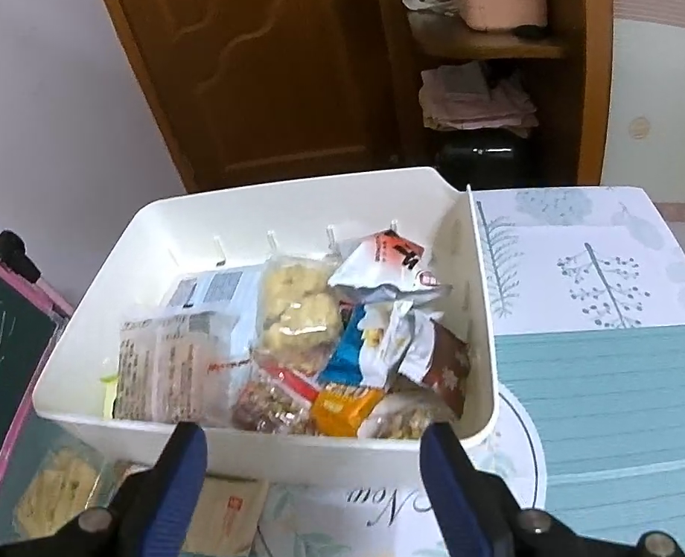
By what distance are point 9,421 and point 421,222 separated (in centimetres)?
62.4

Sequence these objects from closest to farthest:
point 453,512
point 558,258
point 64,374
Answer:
point 453,512
point 64,374
point 558,258

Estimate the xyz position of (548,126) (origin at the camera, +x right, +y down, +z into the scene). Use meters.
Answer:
(0.472, -0.352, 0.927)

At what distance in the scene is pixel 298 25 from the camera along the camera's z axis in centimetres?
124.9

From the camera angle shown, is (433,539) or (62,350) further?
(62,350)

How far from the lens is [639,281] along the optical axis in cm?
34.7

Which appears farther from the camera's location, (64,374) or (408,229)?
(408,229)

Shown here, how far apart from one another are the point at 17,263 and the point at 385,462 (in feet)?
2.17

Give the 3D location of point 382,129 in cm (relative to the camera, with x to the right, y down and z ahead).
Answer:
(14.0, -50.8, 149.7)

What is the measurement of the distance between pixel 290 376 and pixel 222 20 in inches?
52.23

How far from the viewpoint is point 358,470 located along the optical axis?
241 mm

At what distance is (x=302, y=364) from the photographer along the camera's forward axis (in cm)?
32.0

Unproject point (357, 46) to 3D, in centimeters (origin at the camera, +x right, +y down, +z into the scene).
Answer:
(5.4, -72.3, 128.8)

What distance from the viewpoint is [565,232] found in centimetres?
40.8

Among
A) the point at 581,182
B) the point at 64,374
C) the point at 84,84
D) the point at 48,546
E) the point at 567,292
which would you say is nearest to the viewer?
the point at 48,546

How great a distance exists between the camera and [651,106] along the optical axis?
695 mm

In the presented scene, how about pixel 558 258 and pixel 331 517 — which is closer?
pixel 331 517

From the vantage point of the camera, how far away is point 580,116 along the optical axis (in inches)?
29.23

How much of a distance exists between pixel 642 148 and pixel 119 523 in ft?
3.31

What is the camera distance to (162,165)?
60.40 inches

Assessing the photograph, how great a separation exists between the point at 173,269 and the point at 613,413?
0.43 meters

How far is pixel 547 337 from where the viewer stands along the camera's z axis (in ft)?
1.08

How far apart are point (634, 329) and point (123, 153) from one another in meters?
1.44
